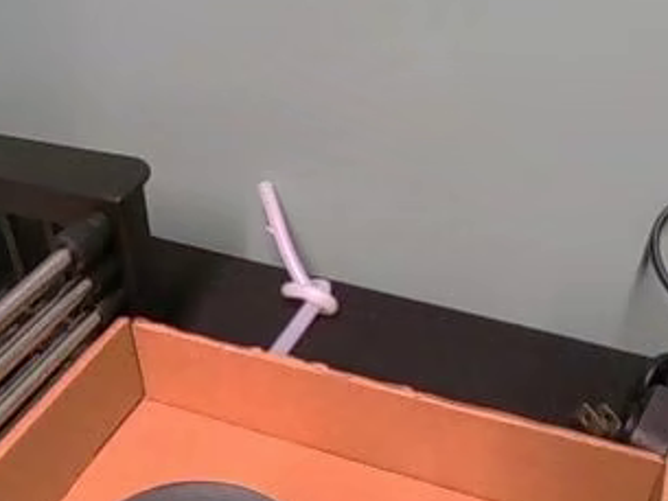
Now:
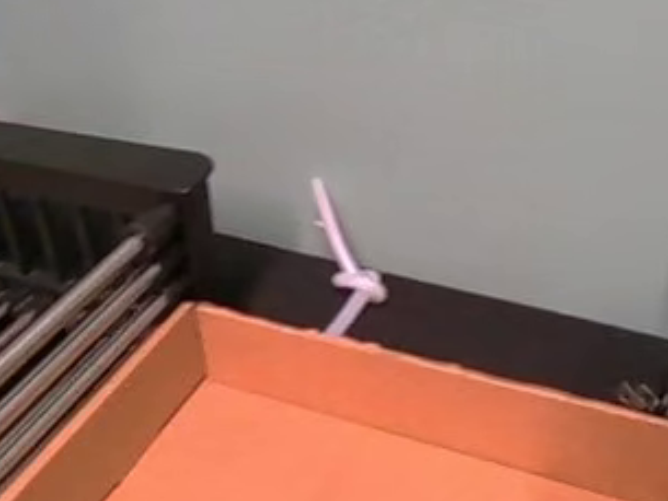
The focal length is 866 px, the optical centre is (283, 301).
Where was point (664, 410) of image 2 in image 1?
[627, 435]
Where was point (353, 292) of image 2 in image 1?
[303, 303]
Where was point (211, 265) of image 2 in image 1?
[149, 277]
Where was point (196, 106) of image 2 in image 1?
[137, 106]
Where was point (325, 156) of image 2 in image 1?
[273, 160]
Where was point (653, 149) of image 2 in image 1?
[615, 156]
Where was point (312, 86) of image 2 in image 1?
[258, 86]
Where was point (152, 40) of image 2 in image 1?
[89, 36]
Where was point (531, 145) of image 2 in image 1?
[488, 150]
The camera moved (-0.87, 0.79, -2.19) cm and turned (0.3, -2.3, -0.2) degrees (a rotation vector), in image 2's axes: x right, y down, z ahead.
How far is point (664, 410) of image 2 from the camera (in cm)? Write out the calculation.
Match in image 1: (627, 435)
Lens distortion: small
With the camera's turn undone = (627, 435) rotated by (-0.3, 2.3, 0.2) degrees = (668, 443)
Parallax in y = 443 − 410 = 33 px
Pixels from centre = 443 − 301 = 142 px
Depth = (focal length × move down − pixels from centre × move ahead) ÷ parallax = (866 × 0.79 − 142 × (-2.19)) ÷ 33 = (684.14 − (-310.98)) ÷ 33 = 995.12 ÷ 33 = 30.2 cm
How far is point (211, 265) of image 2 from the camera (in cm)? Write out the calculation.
Match in image 1: (149, 277)
Lens distortion: small
With the camera's turn undone = (149, 277) rotated by (-0.3, 2.3, 0.2) degrees = (184, 281)
Parallax in x = 184 − 211 = -27 px
Pixels from centre = 184 − 283 = -99 px
Depth = (focal length × move right − pixels from centre × move ahead) ÷ parallax = (866 × (-0.87) − (-99) × (-2.19)) ÷ (-27) = (-753.42 − 216.81) ÷ (-27) = -970.23 ÷ (-27) = 35.9 cm
